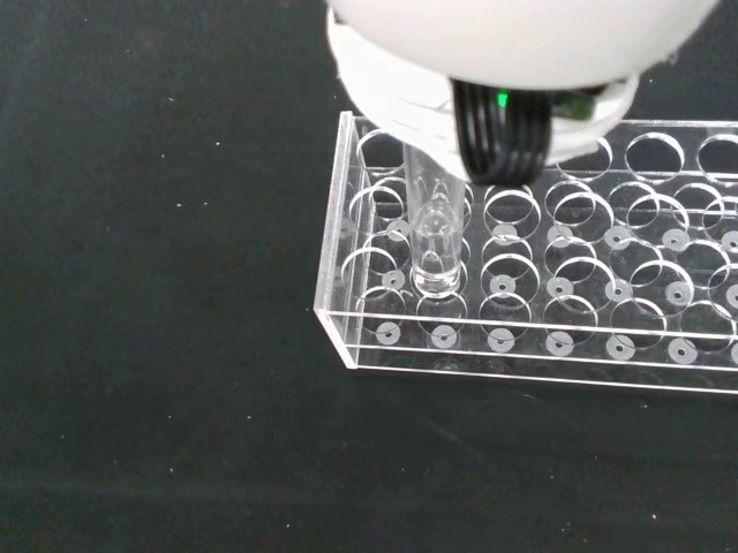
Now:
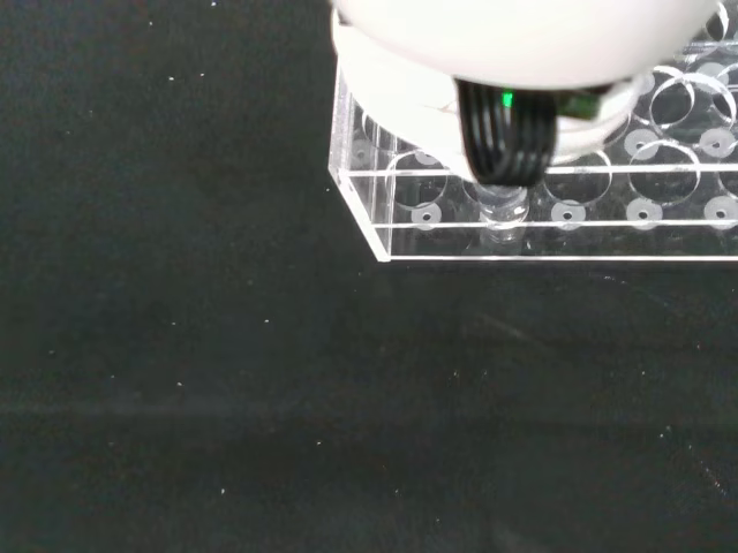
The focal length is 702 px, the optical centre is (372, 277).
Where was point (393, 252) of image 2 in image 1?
[360, 362]
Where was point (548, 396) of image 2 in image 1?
[476, 493]
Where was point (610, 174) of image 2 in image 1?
[533, 310]
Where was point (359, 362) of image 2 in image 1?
[324, 457]
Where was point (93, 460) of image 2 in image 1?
[95, 533]
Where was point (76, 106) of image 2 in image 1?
[95, 223]
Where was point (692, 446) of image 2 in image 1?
[588, 539]
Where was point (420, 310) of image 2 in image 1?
[377, 414]
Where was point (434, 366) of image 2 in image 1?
[386, 463]
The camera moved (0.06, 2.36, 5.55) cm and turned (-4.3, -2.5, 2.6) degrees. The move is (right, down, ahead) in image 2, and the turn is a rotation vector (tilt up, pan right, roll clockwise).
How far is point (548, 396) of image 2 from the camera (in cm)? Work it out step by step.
In image 1: (476, 493)
Lens distortion: small
With the camera's turn undone = (476, 493) rotated by (4.3, 2.5, -2.6) degrees = (514, 432)
Disparity in y = 432 − 396 = 36 px
Pixels from centre = 432 − 277 = 155 px
Depth = (focal length × move down − pixels from centre × move ahead) ÷ disparity = (702 × 2.36 − 155 × 5.55) ÷ 36 = (1656.72 − 860.25) ÷ 36 = 796.47 ÷ 36 = 22.1 cm
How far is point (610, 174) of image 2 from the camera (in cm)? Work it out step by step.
In image 1: (533, 310)
Lens distortion: small
With the camera's turn undone = (533, 310) rotated by (4.3, 2.5, -2.6) degrees = (566, 249)
Disparity in y = 249 − 174 = 75 px
Pixels from centre = 249 − 277 = -28 px
Depth = (focal length × move down − pixels from centre × move ahead) ÷ disparity = (702 × 2.36 − (-28) × 5.55) ÷ 75 = (1656.72 − (-155.4)) ÷ 75 = 1812.12 ÷ 75 = 24.2 cm
